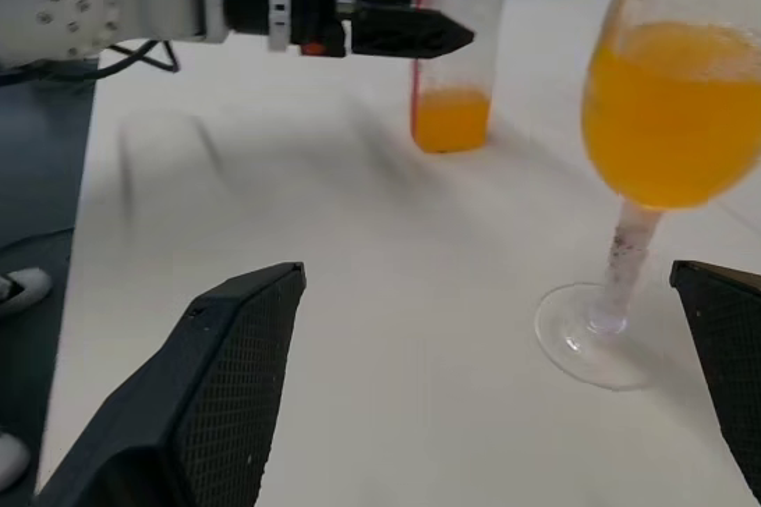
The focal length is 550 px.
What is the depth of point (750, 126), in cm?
17.9
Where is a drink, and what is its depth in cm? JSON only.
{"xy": [683, 107], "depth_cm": 17.5}
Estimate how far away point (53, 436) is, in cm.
21.2
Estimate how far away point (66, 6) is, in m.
0.274
